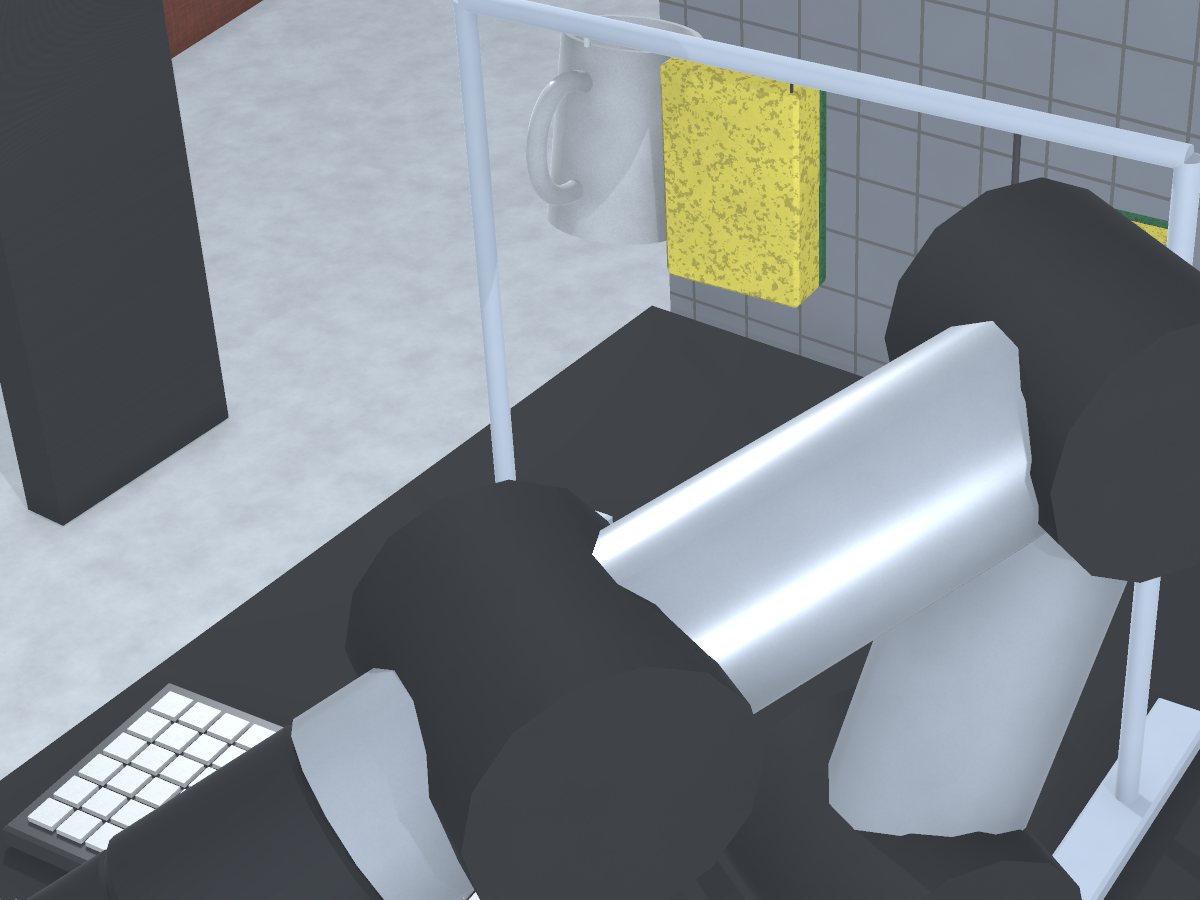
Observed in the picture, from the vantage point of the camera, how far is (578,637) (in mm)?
692

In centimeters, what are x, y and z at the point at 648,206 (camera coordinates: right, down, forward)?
(2.3, -11.8, 116.3)

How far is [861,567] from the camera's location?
2.413ft

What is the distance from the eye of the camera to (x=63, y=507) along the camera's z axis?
9.734 feet

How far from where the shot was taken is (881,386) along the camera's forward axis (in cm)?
76.3

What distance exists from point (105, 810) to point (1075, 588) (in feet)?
1.938

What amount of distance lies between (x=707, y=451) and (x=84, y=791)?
0.451m

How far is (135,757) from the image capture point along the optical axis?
124.1 cm

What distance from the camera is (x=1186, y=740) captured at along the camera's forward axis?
1216 millimetres

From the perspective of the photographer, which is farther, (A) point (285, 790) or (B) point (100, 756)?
(B) point (100, 756)

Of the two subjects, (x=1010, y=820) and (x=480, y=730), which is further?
(x=1010, y=820)

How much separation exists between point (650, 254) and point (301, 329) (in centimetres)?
51.9

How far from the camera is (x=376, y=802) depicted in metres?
0.708

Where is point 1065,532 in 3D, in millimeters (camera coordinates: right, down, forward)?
(146, 26, 756)

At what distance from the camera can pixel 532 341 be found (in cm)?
329.5

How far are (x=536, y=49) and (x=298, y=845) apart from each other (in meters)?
3.475

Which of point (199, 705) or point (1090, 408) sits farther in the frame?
point (199, 705)
